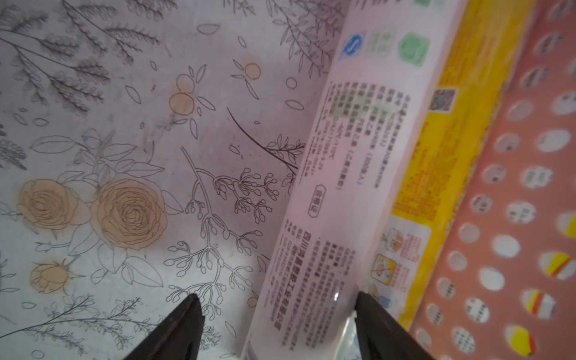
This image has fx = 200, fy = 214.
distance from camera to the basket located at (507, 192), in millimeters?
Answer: around 84 millimeters
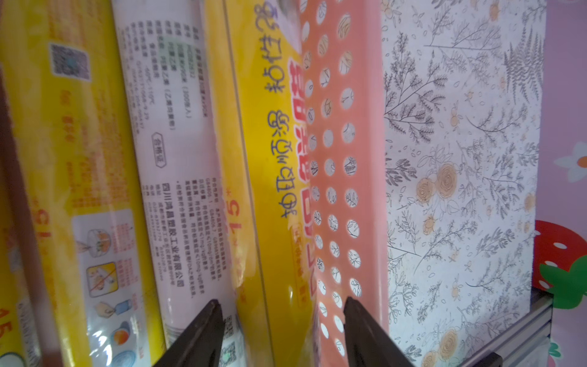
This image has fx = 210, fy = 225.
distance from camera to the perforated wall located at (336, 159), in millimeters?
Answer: around 108 millimeters
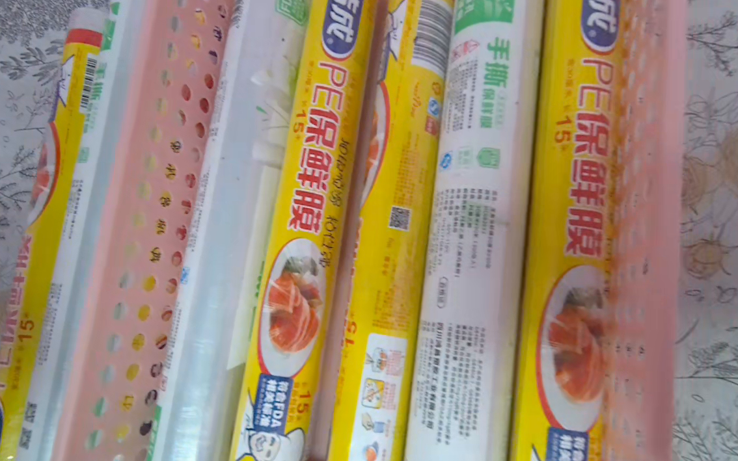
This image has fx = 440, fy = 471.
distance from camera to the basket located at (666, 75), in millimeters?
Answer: around 158 millimeters
